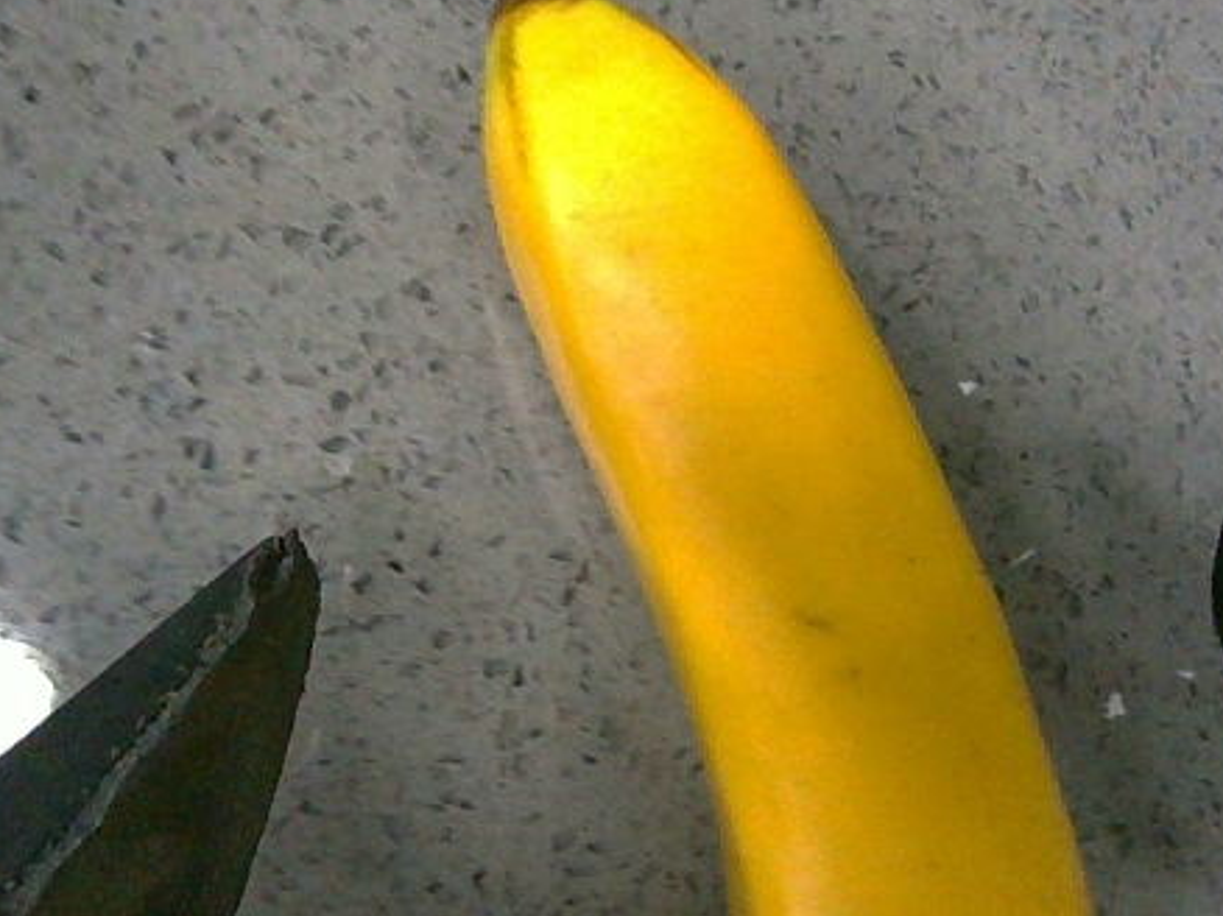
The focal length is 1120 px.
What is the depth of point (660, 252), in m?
0.112
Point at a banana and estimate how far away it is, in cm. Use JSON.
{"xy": [822, 599], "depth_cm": 10.5}
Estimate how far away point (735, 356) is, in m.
0.109
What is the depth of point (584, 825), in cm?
13.0
